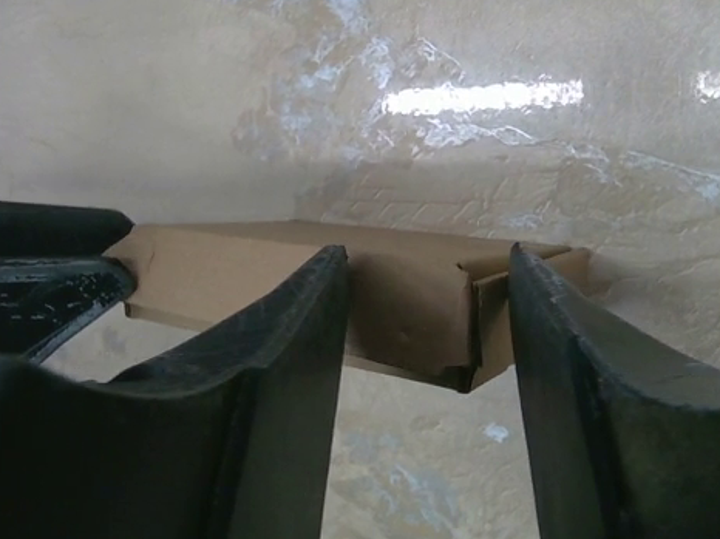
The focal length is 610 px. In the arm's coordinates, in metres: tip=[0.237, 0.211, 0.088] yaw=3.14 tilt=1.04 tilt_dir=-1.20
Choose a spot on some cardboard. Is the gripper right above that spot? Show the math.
Cardboard: pixel (430, 292)
Spot straight below the gripper: (428, 259)
Gap right in the picture ≈ 0.008 m
Gap up in the picture ≈ -0.006 m
Picture right, in the arm's axes = (cos(yaw), sin(yaw)) = (cos(3.14), sin(3.14)) = (-1.000, 0.002)
Picture up, in the arm's axes = (-sin(yaw), cos(yaw)) = (-0.002, -1.000)
Move = gap right * picture right + gap up * picture up = 0.008 * (-1.000, 0.002) + (-0.006) * (-0.002, -1.000) = (-0.008, 0.006) m
Goal = tip + move = (0.237, 0.211) + (-0.008, 0.006) = (0.229, 0.217) m
Distance to move = sqrt((-0.008)^2 + 0.006^2) = 0.010 m
Lined up (within 0.02 m)? 0.010 < 0.02, so yes
